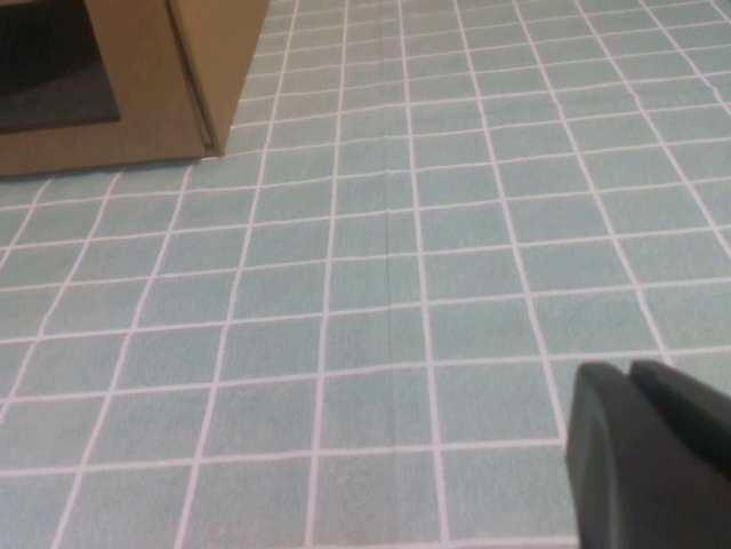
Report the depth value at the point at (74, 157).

~45.8 cm

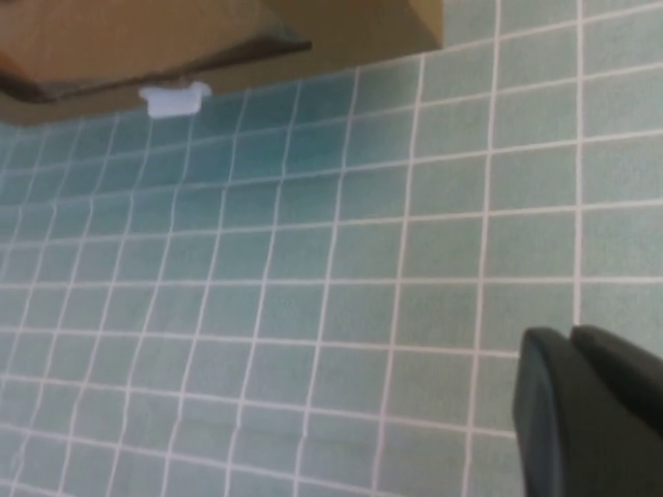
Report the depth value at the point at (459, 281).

~34.9 cm

